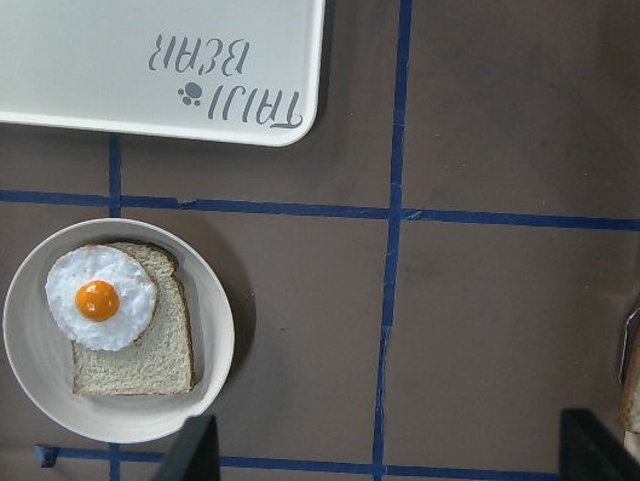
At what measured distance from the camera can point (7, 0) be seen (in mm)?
473

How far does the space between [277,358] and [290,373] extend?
0.019 m

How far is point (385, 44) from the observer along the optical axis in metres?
0.460

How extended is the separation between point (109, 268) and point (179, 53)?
0.624ft

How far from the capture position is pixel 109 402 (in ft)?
1.717

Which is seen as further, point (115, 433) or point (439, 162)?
point (115, 433)

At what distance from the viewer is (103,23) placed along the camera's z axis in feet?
1.547

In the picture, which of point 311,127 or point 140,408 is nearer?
point 311,127

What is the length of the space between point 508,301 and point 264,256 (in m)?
0.220

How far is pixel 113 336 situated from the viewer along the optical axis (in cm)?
49.0

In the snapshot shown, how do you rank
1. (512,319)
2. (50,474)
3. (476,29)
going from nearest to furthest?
(476,29) < (512,319) < (50,474)

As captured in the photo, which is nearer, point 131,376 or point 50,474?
point 131,376

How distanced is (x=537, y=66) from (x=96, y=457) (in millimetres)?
530

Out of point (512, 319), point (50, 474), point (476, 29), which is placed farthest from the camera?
point (50, 474)

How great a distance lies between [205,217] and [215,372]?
0.447ft

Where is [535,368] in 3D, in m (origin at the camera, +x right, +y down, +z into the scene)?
(0.194, 0.116, 0.499)

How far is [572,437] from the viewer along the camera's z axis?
137 mm

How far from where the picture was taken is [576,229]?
1.562 ft

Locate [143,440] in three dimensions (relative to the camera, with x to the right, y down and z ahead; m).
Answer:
(-0.155, 0.176, 0.508)

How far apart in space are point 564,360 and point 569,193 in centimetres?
15.0

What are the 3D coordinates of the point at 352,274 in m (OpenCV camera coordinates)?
(0.029, 0.030, 0.495)

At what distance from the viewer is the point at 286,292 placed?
0.501 metres

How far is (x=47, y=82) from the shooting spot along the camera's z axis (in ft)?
1.583
